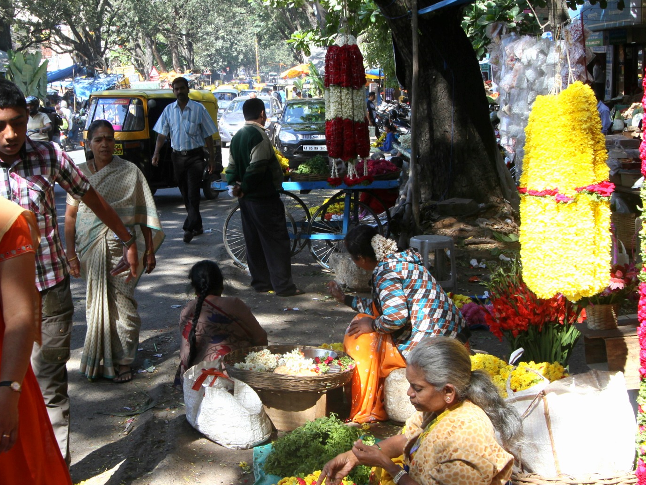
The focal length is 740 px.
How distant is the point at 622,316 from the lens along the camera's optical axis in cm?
490

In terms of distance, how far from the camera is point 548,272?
3829mm

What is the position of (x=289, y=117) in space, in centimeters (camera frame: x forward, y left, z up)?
(1813, 83, 302)

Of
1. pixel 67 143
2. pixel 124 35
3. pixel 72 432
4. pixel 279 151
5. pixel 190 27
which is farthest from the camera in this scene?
pixel 190 27

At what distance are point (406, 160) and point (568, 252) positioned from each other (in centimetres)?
738

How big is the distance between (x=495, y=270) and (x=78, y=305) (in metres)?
4.34

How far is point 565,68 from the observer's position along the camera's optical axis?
24.1ft

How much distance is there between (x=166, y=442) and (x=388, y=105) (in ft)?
77.0

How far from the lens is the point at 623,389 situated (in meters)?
3.54

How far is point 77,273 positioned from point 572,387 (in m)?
2.86

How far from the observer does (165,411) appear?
4974 millimetres

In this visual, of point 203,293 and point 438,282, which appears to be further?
point 438,282

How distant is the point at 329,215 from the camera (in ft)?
30.7

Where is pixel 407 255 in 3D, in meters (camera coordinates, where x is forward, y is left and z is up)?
(4.69, -0.53, -0.08)

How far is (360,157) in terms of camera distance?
842 centimetres

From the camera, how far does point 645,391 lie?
8.88ft

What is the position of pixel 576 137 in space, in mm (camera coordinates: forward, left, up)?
(3787, -1273, 527)

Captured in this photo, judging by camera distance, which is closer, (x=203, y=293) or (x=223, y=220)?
(x=203, y=293)

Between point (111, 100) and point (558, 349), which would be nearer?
point (558, 349)

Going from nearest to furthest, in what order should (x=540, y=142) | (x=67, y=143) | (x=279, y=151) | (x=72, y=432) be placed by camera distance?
(x=540, y=142) < (x=72, y=432) < (x=279, y=151) < (x=67, y=143)

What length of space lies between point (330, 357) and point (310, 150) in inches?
453

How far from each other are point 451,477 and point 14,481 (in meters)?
1.49

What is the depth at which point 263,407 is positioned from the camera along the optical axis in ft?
14.7
